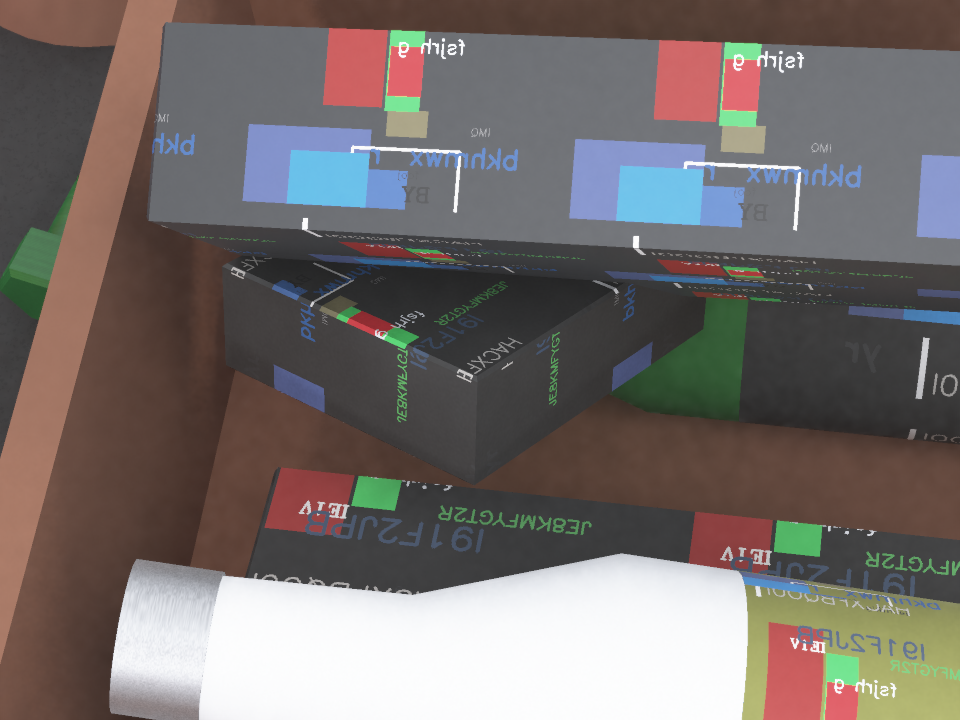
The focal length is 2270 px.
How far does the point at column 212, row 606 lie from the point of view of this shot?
42.9 cm.
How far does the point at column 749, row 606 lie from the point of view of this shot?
42.6 cm.
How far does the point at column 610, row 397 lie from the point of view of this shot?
59.3 cm.
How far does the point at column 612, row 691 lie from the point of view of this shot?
41.4 cm.
